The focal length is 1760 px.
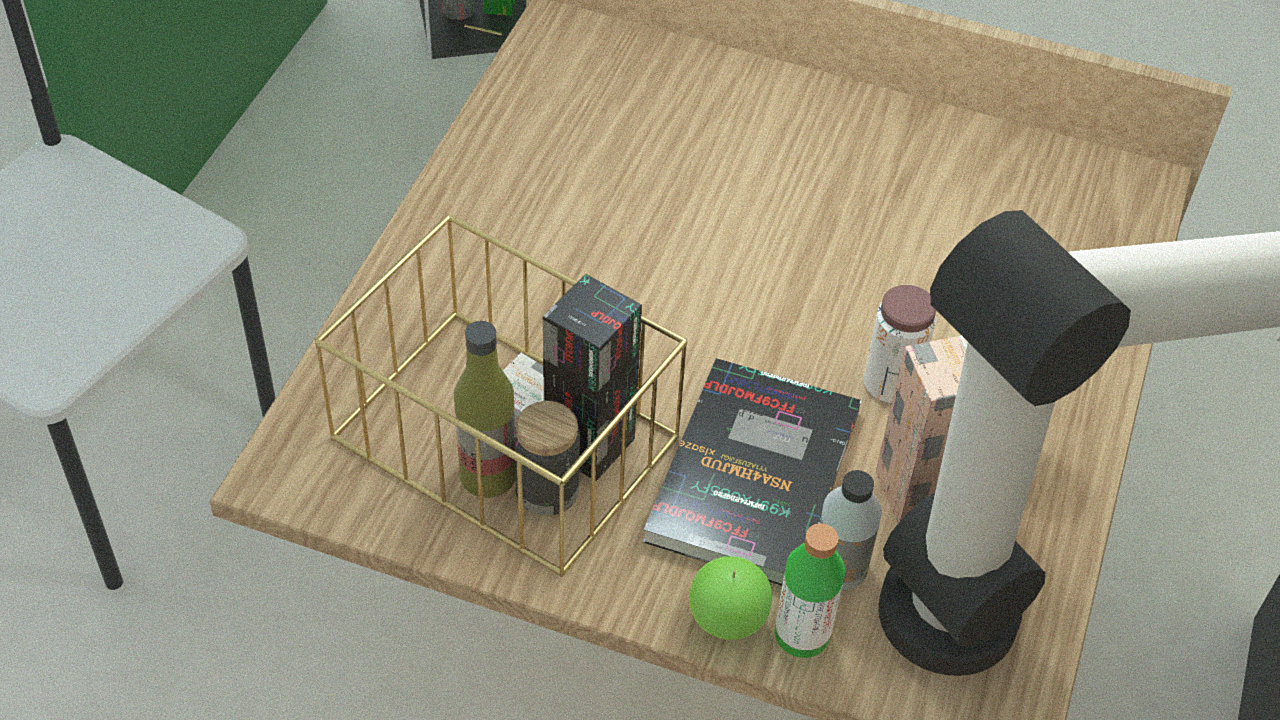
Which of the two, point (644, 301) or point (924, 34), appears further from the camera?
point (924, 34)

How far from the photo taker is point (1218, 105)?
2117 millimetres

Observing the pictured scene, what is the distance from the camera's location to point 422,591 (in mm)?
2809

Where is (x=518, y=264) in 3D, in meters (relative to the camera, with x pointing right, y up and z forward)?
(-0.142, 0.111, 2.055)

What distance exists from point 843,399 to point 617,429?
0.26 metres

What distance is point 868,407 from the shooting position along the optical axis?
1.94 metres

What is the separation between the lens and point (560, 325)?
5.601 feet

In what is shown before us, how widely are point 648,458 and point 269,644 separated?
1113 mm

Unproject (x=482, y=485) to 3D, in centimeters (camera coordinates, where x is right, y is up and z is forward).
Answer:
(-15.7, -12.5, 176.0)

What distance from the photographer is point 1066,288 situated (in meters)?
1.33

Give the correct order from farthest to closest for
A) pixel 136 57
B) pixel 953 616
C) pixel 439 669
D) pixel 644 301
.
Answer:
pixel 136 57, pixel 439 669, pixel 644 301, pixel 953 616

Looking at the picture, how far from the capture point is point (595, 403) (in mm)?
1759

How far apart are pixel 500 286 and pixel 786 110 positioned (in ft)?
1.53

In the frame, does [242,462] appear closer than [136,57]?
Yes

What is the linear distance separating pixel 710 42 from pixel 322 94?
1432mm

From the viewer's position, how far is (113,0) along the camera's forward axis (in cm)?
292.0

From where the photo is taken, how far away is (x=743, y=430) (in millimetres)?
1880
